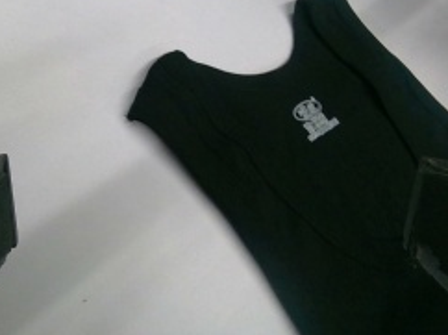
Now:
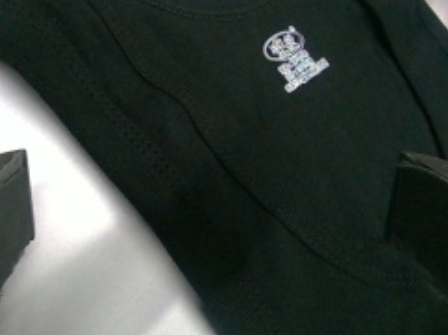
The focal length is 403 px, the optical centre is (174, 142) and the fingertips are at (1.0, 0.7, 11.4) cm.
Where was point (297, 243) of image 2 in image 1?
[317, 236]
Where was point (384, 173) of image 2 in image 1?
[378, 195]
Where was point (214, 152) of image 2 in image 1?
[264, 177]
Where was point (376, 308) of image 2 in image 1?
[371, 281]
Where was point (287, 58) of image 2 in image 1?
[309, 118]
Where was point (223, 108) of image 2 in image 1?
[268, 150]
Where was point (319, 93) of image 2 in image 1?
[332, 141]
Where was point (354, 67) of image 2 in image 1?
[358, 124]
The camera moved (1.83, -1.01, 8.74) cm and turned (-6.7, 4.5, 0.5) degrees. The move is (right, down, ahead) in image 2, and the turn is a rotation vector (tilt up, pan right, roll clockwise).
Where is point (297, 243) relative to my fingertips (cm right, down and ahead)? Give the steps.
In image 1: (317, 236)
Lens distortion: small
Without the rotation = (317, 236) rotated by (6.7, -4.5, -0.5) degrees = (280, 185)
Shift in y = 185 - 243 = -58 px
Pixels from centre = 185 - 142 = 43 px
Depth = (focal length · move down - pixels from centre · move ahead) / shift = (403 · (-1.01) - 43 · 8.74) / (-58) = (-407.03 - 375.82) / (-58) = -782.85 / (-58) = 13.5 cm
Right of the camera = (x - centre x) · depth / focal length = (297 - 174) · 13.5 / 403 = 4.1 cm
Down from the camera = (y - centre y) · depth / focal length = (243 - 142) · 13.5 / 403 = 3.4 cm
From the fingertips = (right, down, depth) - fingertips = (4.1, 3.4, 13.5) - (1.0, 0.7, 11.4) = (3.1, 2.7, 2.1) cm
Between the fingers? no
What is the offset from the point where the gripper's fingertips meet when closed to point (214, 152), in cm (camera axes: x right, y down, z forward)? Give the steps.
In image 1: (264, 177)
Lens distortion: small
Without the rotation = (264, 177) rotated by (6.7, -4.5, -0.5) degrees = (231, 129)
Shift in y = 129 - 152 = -23 px
Pixels from centre = 129 - 142 = -13 px
Depth = (focal length · move down - pixels from centre · move ahead) / shift = (403 · (-1.01) - (-13) · 8.74) / (-23) = (-407.03 - (-113.62)) / (-23) = -293.41 / (-23) = 12.8 cm
Right of the camera = (x - centre x) · depth / focal length = (214 - 174) · 12.8 / 403 = 1.3 cm
Down from the camera = (y - centre y) · depth / focal length = (152 - 142) · 12.8 / 403 = 0.3 cm
From the fingertips = (right, down, depth) - fingertips = (1.3, 0.3, 12.8) - (1.0, 0.7, 11.4) = (0.3, -0.4, 1.4) cm
Between the fingers? maybe
